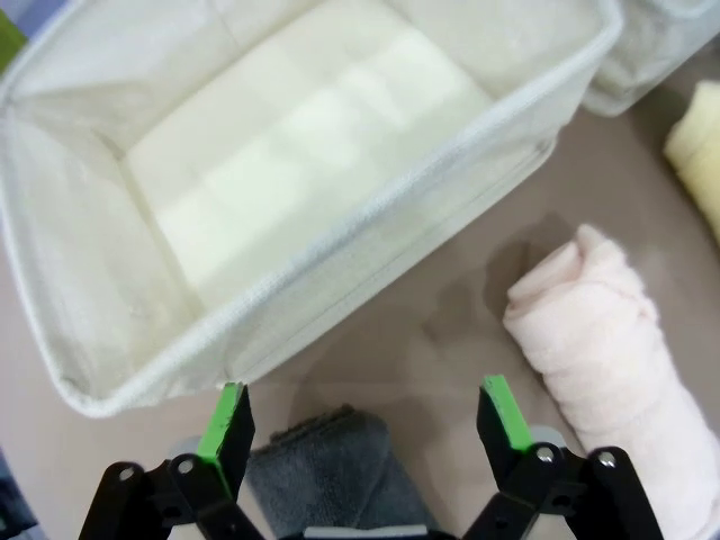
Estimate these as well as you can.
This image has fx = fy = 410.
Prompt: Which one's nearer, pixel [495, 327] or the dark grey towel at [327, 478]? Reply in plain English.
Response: Of pixel [495, 327] and the dark grey towel at [327, 478], the one in front from the camera's view is the dark grey towel at [327, 478].

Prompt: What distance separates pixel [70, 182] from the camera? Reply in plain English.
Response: The camera is separated from pixel [70, 182] by 7.8 inches.

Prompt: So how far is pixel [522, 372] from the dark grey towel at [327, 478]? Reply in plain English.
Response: Straight-line distance, pixel [522, 372] to the dark grey towel at [327, 478]: 5.3 inches.

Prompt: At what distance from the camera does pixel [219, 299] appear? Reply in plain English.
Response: The depth at pixel [219, 299] is 10.3 inches.

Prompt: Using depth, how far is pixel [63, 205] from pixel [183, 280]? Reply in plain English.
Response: The Euclidean distance from pixel [63, 205] to pixel [183, 280] measures 4.1 inches.

